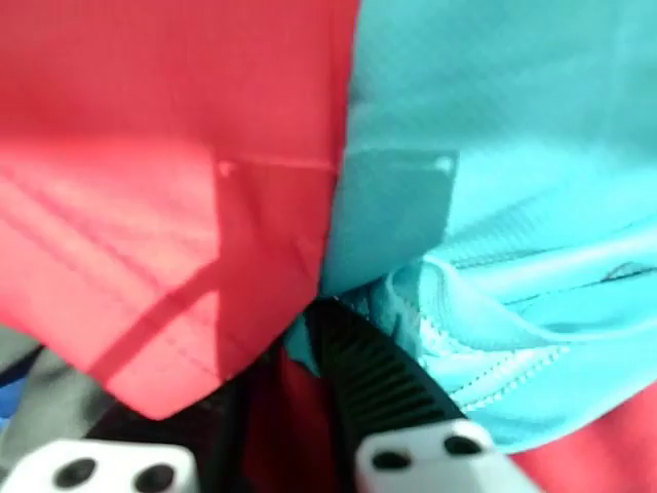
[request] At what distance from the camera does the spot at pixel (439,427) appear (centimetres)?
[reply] 8.1
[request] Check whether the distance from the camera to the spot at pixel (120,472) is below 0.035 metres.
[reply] no
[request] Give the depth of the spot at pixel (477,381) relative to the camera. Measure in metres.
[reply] 0.142
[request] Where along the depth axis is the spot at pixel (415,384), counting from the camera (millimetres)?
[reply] 96
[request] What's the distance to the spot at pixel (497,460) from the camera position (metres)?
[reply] 0.074
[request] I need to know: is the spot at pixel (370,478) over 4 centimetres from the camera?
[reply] yes
